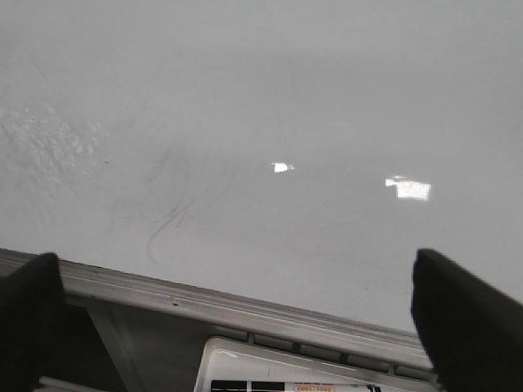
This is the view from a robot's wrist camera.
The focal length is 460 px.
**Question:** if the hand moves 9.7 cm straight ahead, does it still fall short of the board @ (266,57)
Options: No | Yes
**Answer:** Yes

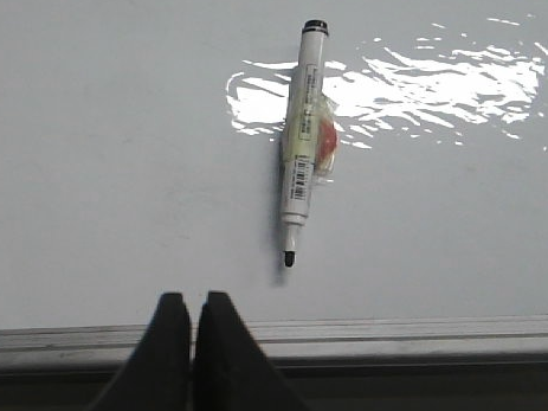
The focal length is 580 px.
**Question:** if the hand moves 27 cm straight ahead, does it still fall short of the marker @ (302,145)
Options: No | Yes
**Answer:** No

